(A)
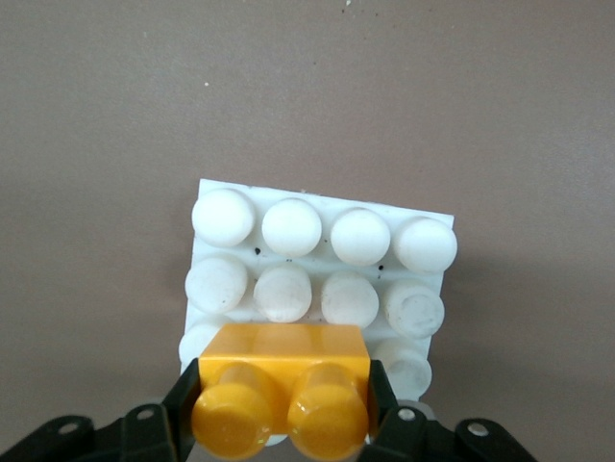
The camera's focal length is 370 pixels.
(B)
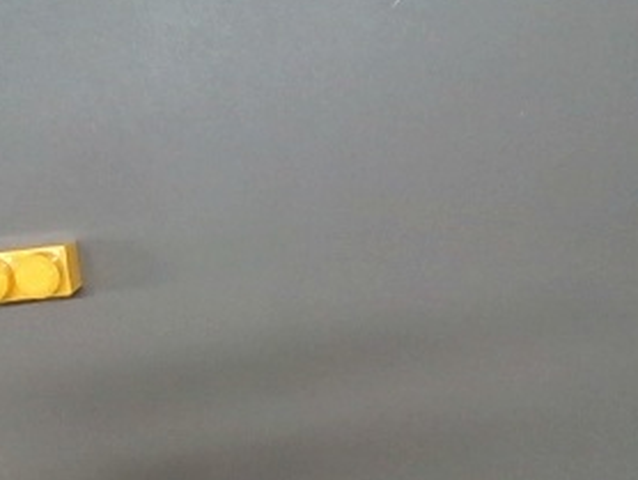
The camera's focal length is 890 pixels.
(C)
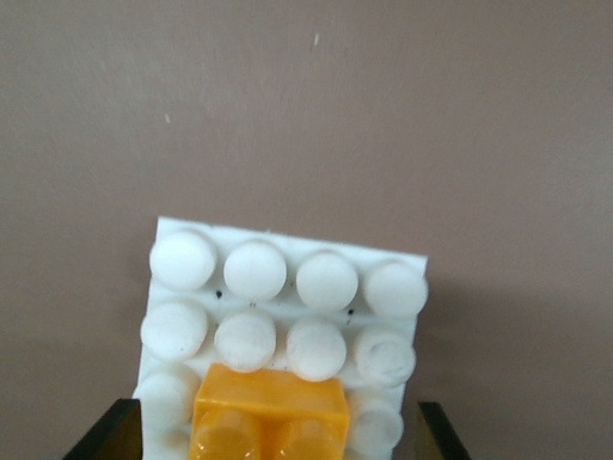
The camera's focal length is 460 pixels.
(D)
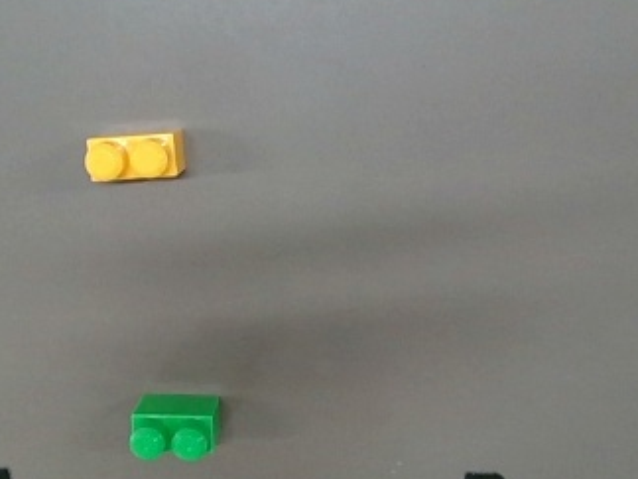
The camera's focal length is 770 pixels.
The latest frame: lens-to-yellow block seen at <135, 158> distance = 0.53 m.
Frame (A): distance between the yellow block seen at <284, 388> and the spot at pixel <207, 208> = 0.08 m.
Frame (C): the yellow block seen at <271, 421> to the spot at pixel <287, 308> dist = 0.05 m.
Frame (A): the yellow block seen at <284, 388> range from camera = 0.13 m.
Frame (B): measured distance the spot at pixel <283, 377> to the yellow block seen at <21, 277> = 0.18 m.
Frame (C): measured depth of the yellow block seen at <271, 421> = 0.18 m.
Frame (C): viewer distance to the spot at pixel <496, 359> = 0.23 m.
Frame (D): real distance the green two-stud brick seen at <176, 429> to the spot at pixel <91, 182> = 0.20 m.
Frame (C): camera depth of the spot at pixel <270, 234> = 0.22 m.
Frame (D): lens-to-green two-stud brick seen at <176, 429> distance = 0.58 m.
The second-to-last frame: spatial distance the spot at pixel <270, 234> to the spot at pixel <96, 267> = 0.08 m.
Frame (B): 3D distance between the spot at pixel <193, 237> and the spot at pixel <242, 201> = 0.04 m.
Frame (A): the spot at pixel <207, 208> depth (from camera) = 0.17 m.
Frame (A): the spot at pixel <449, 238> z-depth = 0.17 m.
